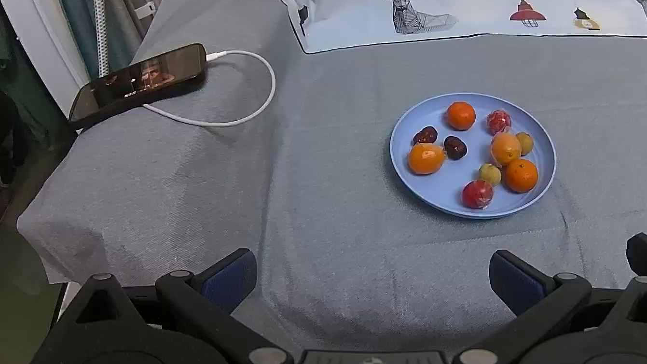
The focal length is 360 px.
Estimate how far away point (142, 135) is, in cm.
27.4
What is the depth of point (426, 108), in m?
0.467
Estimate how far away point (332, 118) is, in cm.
50.2
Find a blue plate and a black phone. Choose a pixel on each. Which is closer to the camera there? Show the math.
Blue plate: pixel (440, 189), depth ≈ 39.6 cm
Black phone: pixel (172, 73), depth ≈ 31.0 cm
Comparison: 31.0 < 39.6
Answer: black phone
